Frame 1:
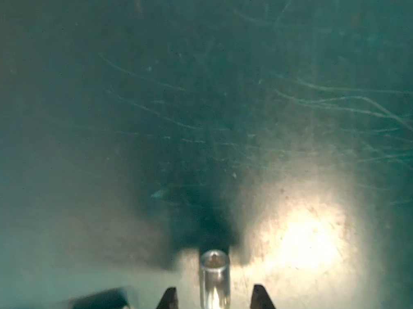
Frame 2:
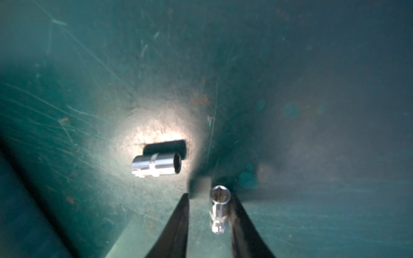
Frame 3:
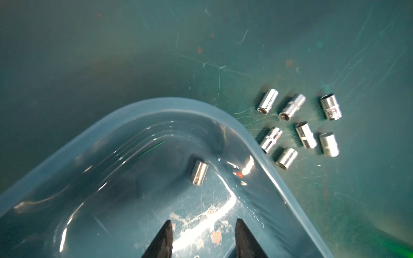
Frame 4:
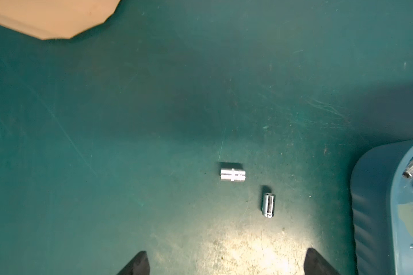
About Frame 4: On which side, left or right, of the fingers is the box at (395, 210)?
Confirmed: right.

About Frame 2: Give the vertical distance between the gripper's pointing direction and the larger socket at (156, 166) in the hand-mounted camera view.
Move 1.3 in up.

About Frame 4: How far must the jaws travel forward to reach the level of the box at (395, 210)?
Close to 1.8 in.

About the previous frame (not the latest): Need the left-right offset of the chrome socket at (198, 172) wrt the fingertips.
It's 0.2 in left.

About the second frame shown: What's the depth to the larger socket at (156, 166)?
The depth is 3.1 in.

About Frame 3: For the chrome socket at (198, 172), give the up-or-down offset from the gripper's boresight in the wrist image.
Estimate: 0.1 in up.

